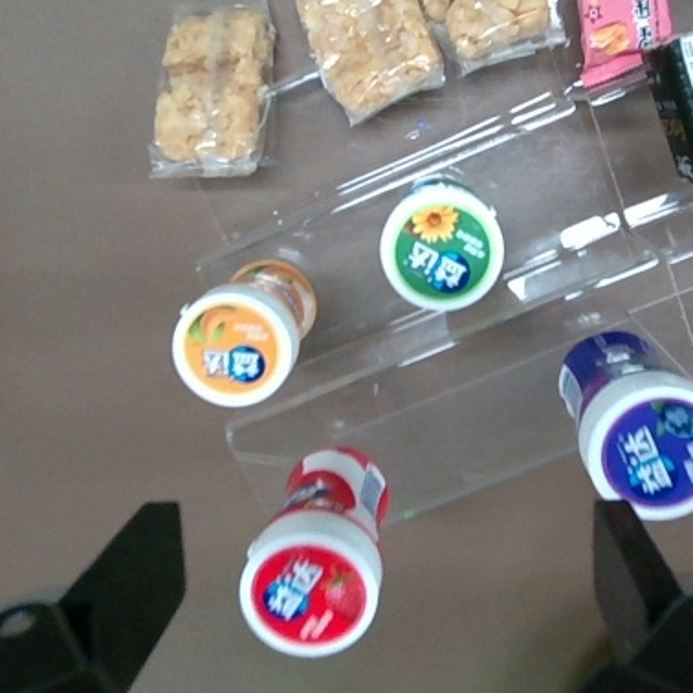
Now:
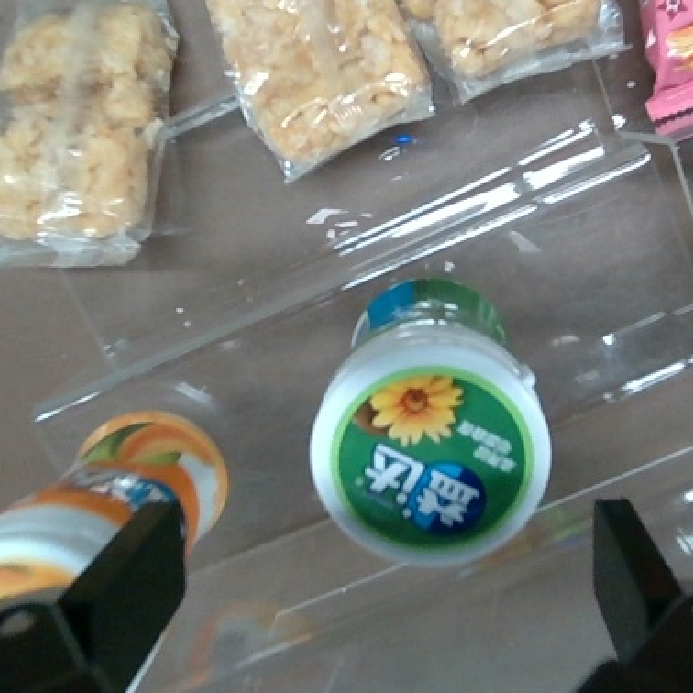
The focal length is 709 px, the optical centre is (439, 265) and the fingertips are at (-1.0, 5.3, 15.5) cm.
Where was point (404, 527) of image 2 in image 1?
[427, 287]
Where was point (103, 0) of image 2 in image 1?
[229, 7]
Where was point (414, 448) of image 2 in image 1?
[433, 244]
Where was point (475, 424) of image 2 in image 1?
[465, 232]
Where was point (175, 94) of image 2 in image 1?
[275, 69]
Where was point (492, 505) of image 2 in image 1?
[473, 276]
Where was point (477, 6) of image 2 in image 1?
[473, 14]
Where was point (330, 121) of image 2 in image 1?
[379, 86]
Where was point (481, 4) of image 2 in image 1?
[475, 13]
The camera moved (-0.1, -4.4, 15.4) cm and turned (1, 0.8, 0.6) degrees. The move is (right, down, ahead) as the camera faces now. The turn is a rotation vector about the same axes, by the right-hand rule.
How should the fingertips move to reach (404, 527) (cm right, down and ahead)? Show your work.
Match in image 1: (427, 287)
Lens distortion: small
Corrected for the turn = (427, 287) rotated by (-1, -0.8, -0.6) degrees = (417, 300)
Shift in y = 300 − 527 = -227 px
Pixels from centre = 300 − 265 = 35 px
Depth = (focal length × move down − pixels from centre × move ahead) ÷ shift = (709 × (-4.4) − 35 × 15.4) ÷ (-227) = (-3119.6 − 539) ÷ (-227) = -3658.6 ÷ (-227) = 16.1 cm
Right of the camera = (x − centre x) × depth ÷ focal length = (404 − 439) × 16.1 ÷ 709 = -0.8 cm
Down from the camera = (y − centre y) × depth ÷ focal length = (527 − 265) × 16.1 ÷ 709 = 5.9 cm
Offset = (right, down, depth) − fingertips = (-0.8, 5.9, 16.1) − (-1.0, 5.3, 15.5) = (0.2, 0.6, 0.6) cm
Between the fingers? maybe
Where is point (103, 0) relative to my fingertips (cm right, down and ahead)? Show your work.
Match in image 1: (229, 7)
Lens distortion: small
Corrected for the turn = (229, 7) rotated by (-1, -0.8, -0.6) degrees = (217, 22)
Shift in x = 217 − 103 = 114 px
Pixels from centre = 217 − 439 = -222 px
Depth = (focal length × move right − pixels from centre × move ahead) ÷ shift = (709 × (-0.1) − (-222) × 15.4) ÷ 114 = (-70.9 − (-3418.8)) ÷ 114 = 3347.9 ÷ 114 = 29.4 cm
Right of the camera ≈ -14.1 cm
Down from the camera ≈ -11.1 cm
Offset = (right, down, depth) − fingertips = (-14.1, -11.1, 29.4) − (-1.0, 5.3, 15.5) = (-13.1, -16.4, 13.9) cm
Between the fingers? no
